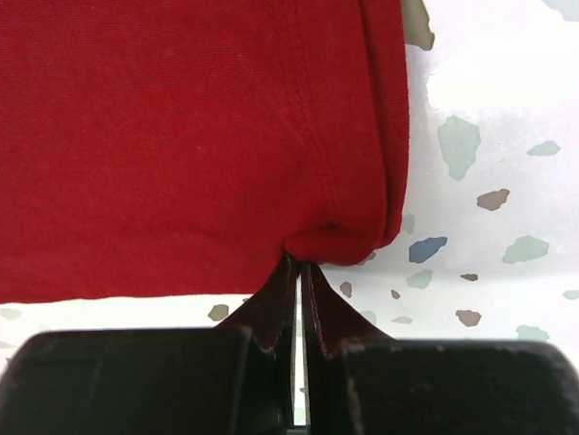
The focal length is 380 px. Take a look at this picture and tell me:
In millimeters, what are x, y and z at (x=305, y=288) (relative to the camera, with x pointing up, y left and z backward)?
(-20, -5, -109)

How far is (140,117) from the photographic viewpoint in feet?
0.432

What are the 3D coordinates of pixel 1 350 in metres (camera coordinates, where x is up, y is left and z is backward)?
(-0.082, 0.177, -0.236)

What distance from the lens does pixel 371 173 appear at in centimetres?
12.1

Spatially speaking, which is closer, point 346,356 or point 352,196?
point 346,356

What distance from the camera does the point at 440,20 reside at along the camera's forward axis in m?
0.101

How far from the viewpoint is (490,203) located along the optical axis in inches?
4.93

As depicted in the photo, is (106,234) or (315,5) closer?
(315,5)

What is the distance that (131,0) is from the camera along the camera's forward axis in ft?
0.367

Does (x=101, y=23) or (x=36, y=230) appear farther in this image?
(x=36, y=230)

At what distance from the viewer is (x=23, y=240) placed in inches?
6.89

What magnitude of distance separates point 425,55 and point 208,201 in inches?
3.50

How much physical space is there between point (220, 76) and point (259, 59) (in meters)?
0.014

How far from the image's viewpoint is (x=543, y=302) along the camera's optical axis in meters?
0.142

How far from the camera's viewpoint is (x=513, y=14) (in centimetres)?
9.7

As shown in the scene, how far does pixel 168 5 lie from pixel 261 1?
0.092ft

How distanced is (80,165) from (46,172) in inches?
0.68
